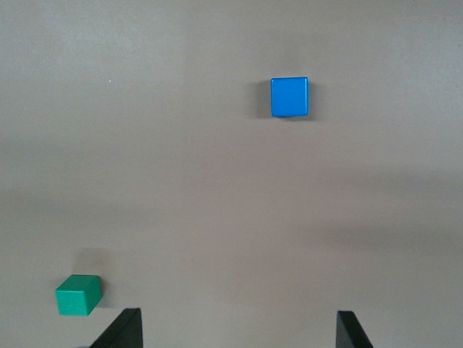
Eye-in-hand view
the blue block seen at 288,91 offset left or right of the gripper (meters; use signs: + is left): -0.05
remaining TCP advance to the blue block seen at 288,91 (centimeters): 29
